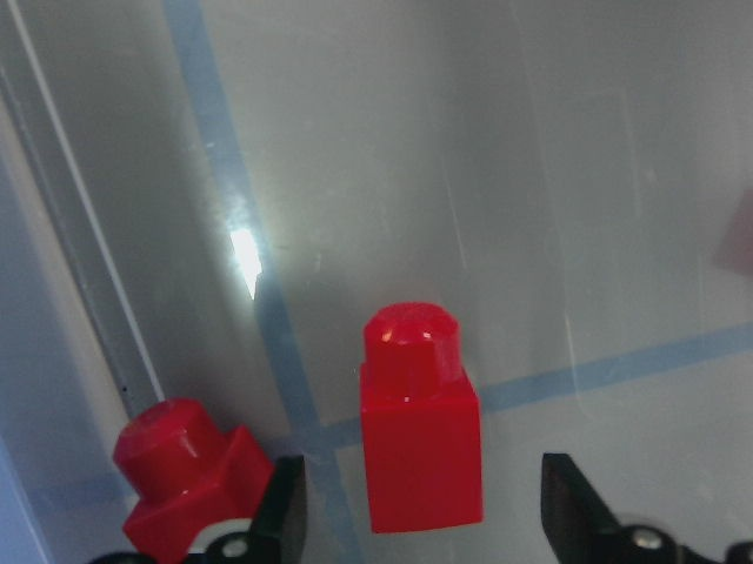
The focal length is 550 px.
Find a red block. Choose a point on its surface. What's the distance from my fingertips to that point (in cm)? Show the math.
Where the fingertips would meet: pixel (421, 479), depth ≈ 16.0 cm
Red block: pixel (419, 400), depth ≈ 14.1 cm
Ahead = object depth − fingertip depth = 14.1 − 16.0 = -1.9 cm
Right of the fingertips ≈ -0.2 cm
Down from the fingertips ≈ -2.7 cm
Distance = √(ahead² + right² + down²) = √((-1.9)² + (-0.2)² + (-2.7)²) = 3.3 cm
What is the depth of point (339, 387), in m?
0.179
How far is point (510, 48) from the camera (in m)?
0.157
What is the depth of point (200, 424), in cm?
15.4
